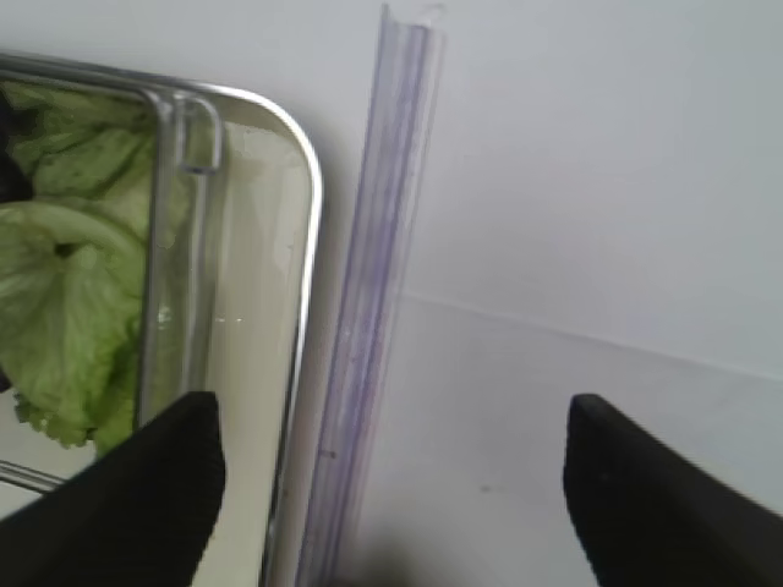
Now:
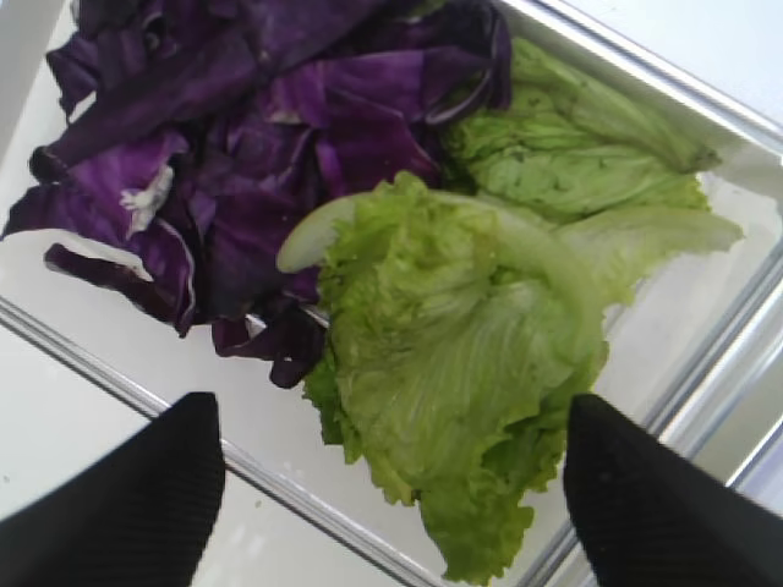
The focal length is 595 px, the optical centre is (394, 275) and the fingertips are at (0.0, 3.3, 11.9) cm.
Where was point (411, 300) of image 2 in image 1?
out of view
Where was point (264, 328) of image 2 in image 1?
out of view
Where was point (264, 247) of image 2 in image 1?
out of view
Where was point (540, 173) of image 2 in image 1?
[64, 168]
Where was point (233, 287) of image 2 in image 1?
out of view
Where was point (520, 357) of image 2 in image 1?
[105, 305]
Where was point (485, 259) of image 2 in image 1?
[36, 242]
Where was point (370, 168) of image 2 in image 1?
out of view
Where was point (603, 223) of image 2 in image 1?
[118, 189]
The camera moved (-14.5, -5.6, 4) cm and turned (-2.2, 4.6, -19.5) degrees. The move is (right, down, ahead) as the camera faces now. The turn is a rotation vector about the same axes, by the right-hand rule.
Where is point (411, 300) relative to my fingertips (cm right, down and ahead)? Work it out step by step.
Match in image 1: out of view, so can't triangulate
Depth: about 14.4 cm
Right of the camera = (x - centre x) * depth / focal length = (411 - 394) * 14.4 / 595 = 0.4 cm
Down from the camera = (y - centre y) * depth / focal length = (300 - 275) * 14.4 / 595 = 0.6 cm
Offset = (right, down, depth) - fingertips = (0.4, 0.6, 14.4) - (0.0, 3.3, 11.9) = (0.4, -2.7, 2.5) cm
Between the fingers? no
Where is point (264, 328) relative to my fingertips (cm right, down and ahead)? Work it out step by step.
Match in image 1: out of view, so can't triangulate
Depth: about 18.4 cm
Right of the camera = (x - centre x) * depth / focal length = (264 - 394) * 18.4 / 595 = -4.0 cm
Down from the camera = (y - centre y) * depth / focal length = (328 - 275) * 18.4 / 595 = 1.6 cm
Offset = (right, down, depth) - fingertips = (-4.0, 1.6, 18.4) - (0.0, 3.3, 11.9) = (-4.0, -1.7, 6.5) cm
Between the fingers? no
